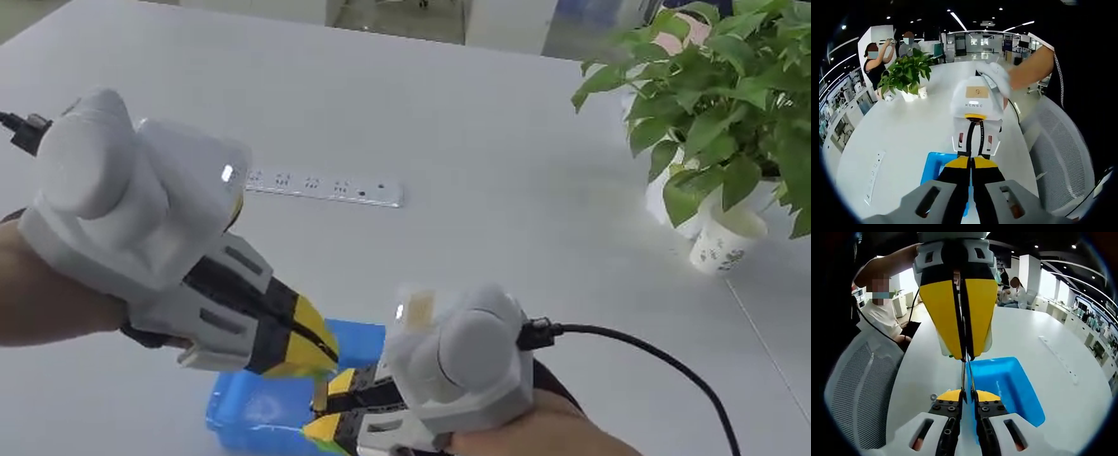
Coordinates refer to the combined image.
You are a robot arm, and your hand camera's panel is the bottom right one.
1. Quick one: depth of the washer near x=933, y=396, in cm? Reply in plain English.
The washer near x=933, y=396 lies at roughly 18.8 cm from the camera.
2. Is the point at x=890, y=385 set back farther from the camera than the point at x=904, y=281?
no
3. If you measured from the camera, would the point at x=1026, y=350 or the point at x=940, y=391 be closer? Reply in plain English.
Of the point at x=1026, y=350 and the point at x=940, y=391, the lower depth value goes to the point at x=940, y=391.
